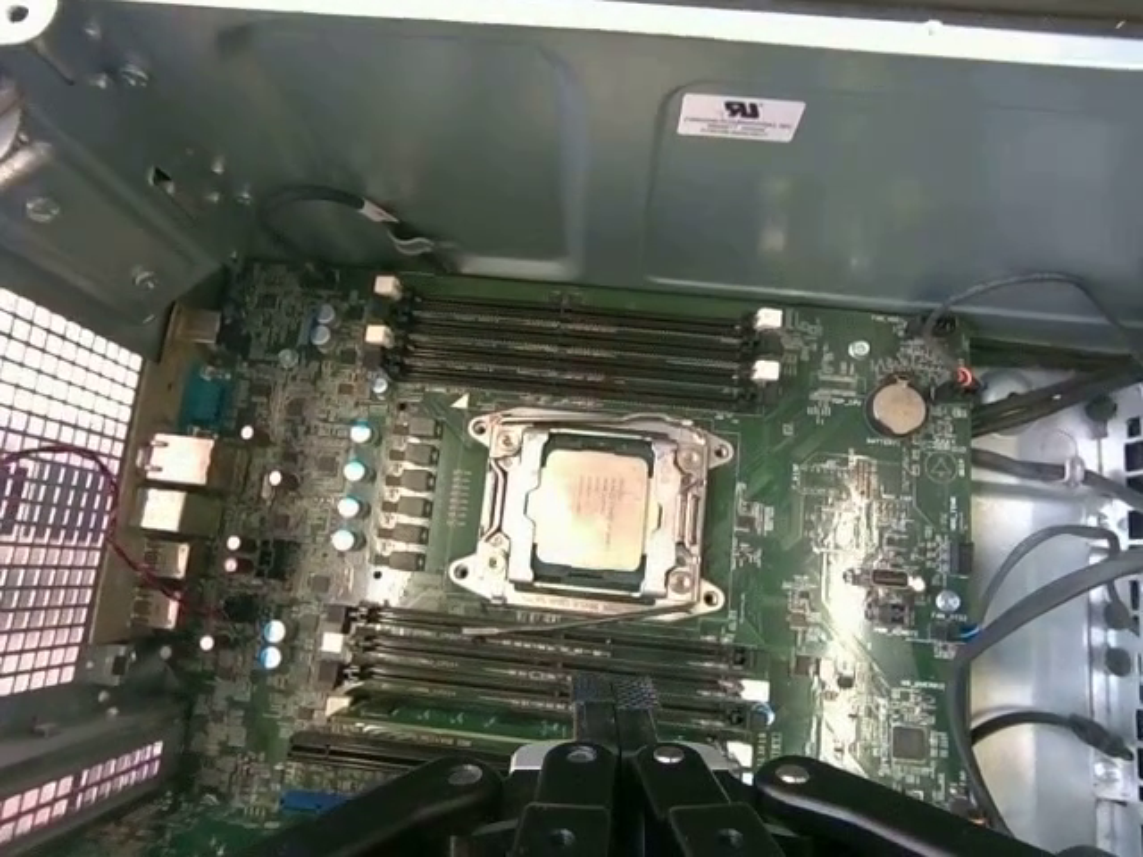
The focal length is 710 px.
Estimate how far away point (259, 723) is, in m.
0.263
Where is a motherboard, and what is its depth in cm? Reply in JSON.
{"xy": [454, 495], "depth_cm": 27.7}
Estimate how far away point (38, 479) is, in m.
0.209
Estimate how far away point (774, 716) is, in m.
0.256
